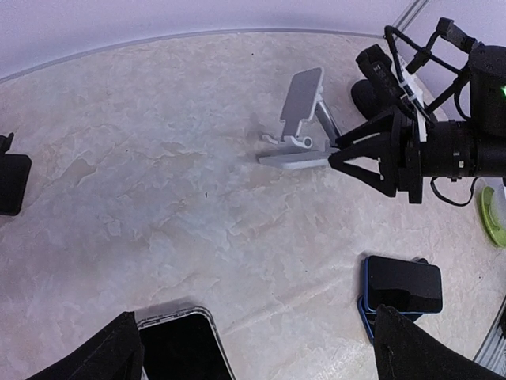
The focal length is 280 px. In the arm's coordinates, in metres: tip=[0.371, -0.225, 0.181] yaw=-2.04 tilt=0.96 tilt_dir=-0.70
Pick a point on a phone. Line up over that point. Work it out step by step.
Phone: at (408, 286)
Spot straight below the gripper: (202, 324)
Gap right in the image ≈ 0.257 m
Gap up in the image ≈ 0.028 m
Image right, in the arm's axes = (cos(yaw), sin(yaw)) = (cos(-2.04), sin(-2.04)) = (-0.452, -0.892)
Image up, in the arm's axes = (-sin(yaw), cos(yaw)) = (0.892, -0.452)
Move = gap right × image right + gap up × image up = 0.257 × (-0.452, -0.892) + 0.028 × (0.892, -0.452) = (-0.091, -0.242) m
New position = tip + move = (0.371, -0.225) + (-0.091, -0.242) = (0.280, -0.467) m
Distance to move = √((-0.091)² + (-0.242)²) = 0.259 m
Already lined up (within 0.02 m)? 0.259 ≥ 0.02, so no
